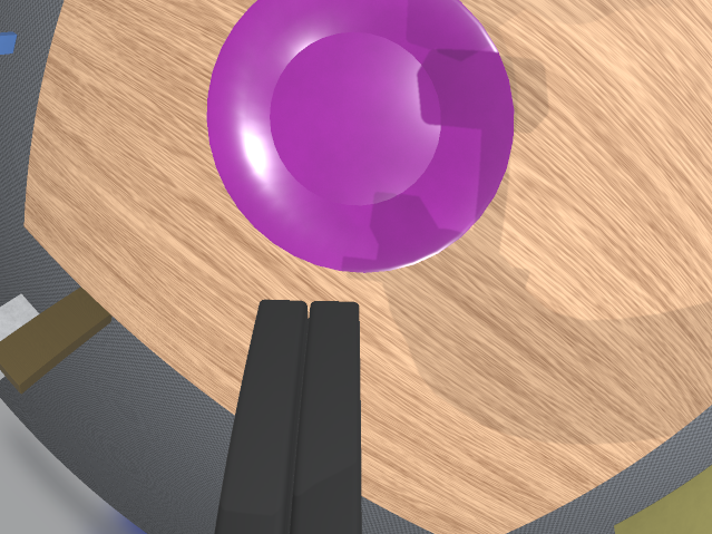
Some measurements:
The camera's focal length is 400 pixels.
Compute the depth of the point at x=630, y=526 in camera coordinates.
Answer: 125.8 cm
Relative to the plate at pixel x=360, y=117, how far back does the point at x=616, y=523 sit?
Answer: 109.5 cm
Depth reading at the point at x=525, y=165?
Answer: 23.2 cm
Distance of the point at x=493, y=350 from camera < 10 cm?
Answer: Nope
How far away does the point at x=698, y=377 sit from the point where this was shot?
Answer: 24.9 cm
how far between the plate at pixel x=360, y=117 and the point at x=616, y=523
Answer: 210.2 cm
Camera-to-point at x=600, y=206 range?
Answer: 22.7 cm
